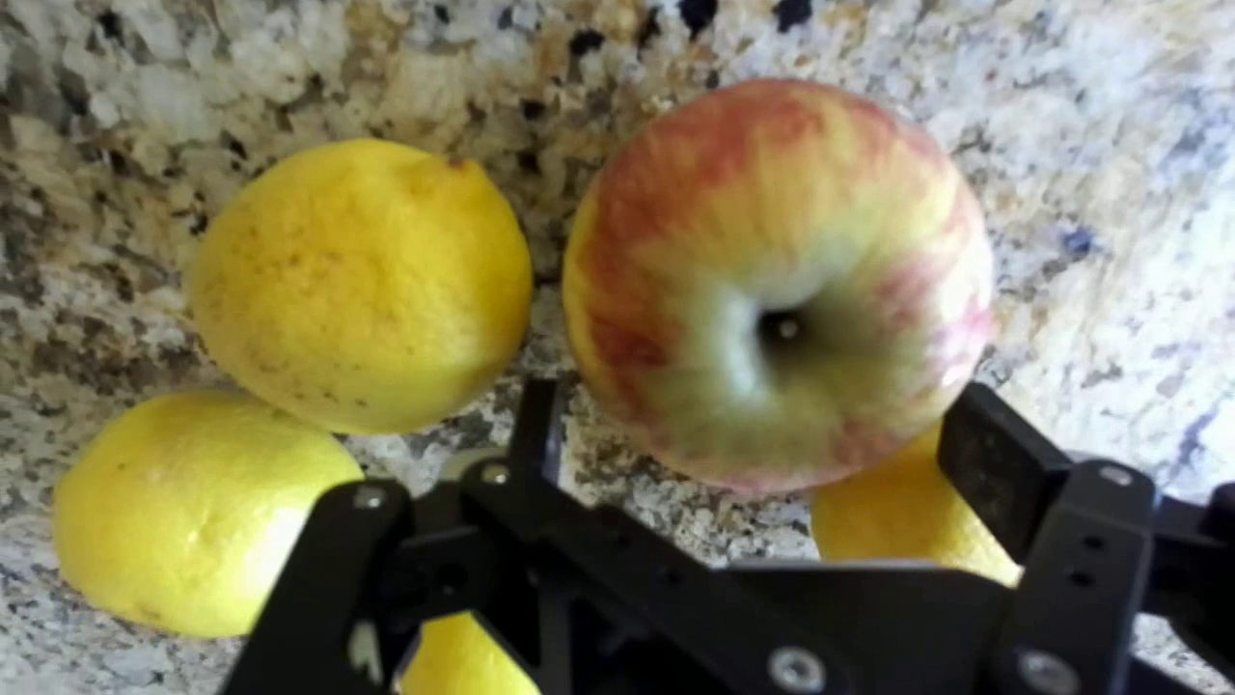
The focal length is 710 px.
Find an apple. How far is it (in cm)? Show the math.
Location: (778, 289)
Opposite edges: (582, 379), (971, 192)
Apparent size = √((971 − 582)² + (379 − 192)²) = 432 px
True size ≈ 7.8 cm
Depth = focal length × true size ÷ apparent size = 710 × 7.8 ÷ 432 = 12.8 cm
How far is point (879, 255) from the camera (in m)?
0.117
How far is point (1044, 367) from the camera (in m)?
0.203
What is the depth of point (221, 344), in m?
0.135
